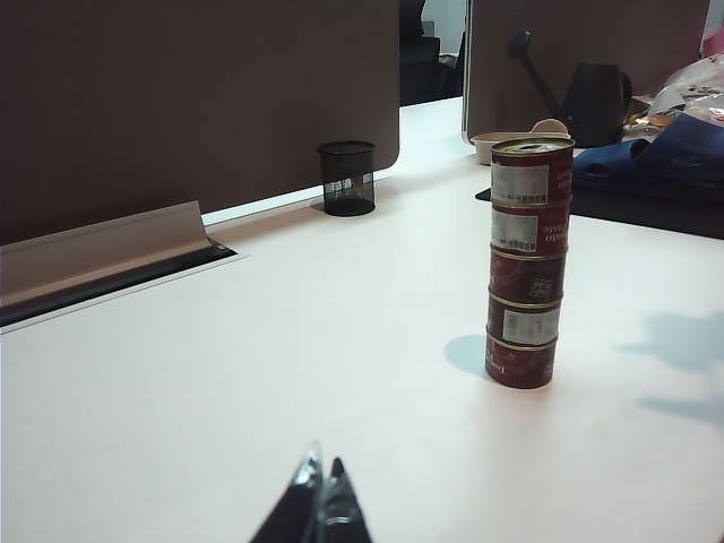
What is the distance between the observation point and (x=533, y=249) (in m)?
0.342

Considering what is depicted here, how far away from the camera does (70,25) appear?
1.890ft

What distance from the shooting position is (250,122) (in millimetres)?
753

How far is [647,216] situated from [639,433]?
46.9cm

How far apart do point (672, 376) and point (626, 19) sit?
3.366 ft

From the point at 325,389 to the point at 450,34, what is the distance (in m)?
3.387

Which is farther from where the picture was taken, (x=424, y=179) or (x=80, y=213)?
(x=424, y=179)

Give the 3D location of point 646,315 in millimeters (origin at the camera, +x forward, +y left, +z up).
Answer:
(483, -257, -40)

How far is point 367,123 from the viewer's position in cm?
89.7

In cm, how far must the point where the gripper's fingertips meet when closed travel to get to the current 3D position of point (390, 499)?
23.2

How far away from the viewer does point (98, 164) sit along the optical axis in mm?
639

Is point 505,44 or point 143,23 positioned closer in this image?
point 143,23

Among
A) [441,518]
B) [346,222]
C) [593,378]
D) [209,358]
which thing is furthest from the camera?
[346,222]

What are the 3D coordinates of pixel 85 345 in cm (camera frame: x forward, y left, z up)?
(48.0, 26.6, -6.8)

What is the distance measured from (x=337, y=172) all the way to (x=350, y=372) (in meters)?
0.421

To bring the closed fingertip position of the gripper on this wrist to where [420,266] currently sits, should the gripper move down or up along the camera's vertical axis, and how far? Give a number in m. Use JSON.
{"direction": "up", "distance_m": 0.046}

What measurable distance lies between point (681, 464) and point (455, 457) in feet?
0.454

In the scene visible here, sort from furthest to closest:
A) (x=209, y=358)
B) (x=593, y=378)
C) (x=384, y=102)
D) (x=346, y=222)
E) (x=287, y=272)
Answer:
(x=384, y=102) > (x=346, y=222) > (x=287, y=272) > (x=209, y=358) > (x=593, y=378)

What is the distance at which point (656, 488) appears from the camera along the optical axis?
0.996ft

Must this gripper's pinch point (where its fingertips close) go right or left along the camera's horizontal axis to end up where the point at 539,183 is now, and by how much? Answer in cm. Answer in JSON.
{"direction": "right", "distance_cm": 11.5}

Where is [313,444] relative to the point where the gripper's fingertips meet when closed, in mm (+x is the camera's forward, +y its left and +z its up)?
(254, 30, -78)

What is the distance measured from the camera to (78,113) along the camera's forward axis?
60.9cm

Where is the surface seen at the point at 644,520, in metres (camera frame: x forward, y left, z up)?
(0.284, -0.150, -0.137)

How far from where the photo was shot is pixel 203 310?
0.532 m

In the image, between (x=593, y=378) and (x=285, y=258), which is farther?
(x=285, y=258)

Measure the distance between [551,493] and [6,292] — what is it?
1.970ft

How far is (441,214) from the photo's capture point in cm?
77.7
